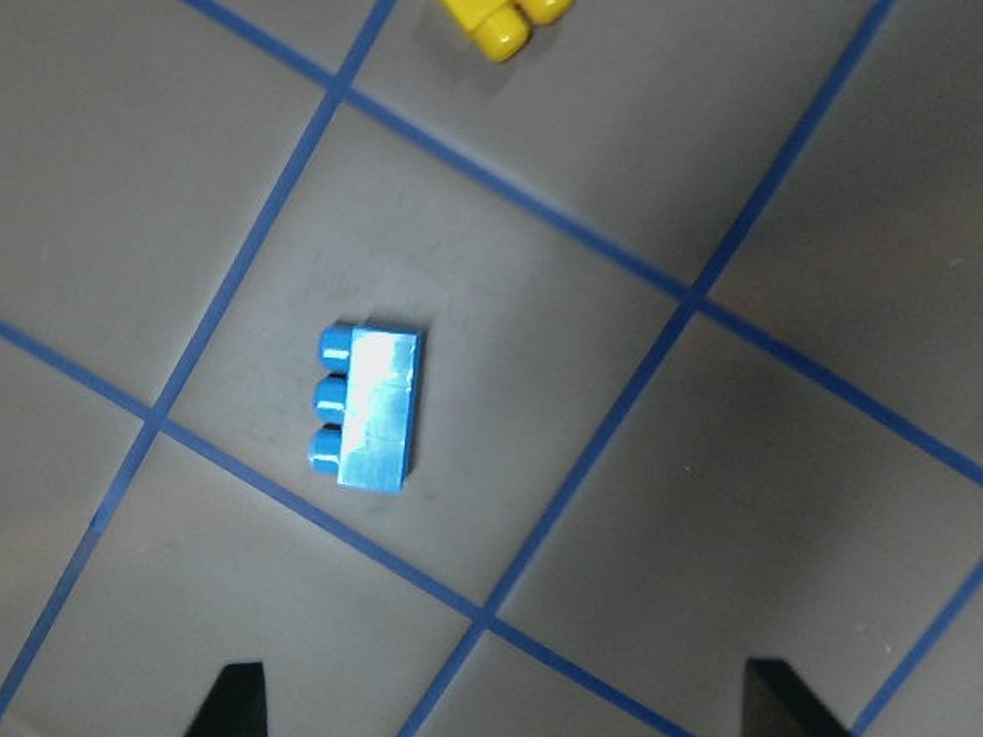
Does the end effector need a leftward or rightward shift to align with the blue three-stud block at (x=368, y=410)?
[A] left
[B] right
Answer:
A
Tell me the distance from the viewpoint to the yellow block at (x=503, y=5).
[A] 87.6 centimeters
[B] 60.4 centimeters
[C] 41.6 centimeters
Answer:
C
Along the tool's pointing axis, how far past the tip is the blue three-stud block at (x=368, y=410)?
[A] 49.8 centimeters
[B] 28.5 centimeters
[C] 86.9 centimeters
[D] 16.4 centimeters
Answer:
B
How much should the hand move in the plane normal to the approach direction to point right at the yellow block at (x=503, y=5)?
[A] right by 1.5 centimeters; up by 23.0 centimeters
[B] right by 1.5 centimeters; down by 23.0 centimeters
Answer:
A
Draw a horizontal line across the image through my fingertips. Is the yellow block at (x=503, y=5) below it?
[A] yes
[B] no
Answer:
B
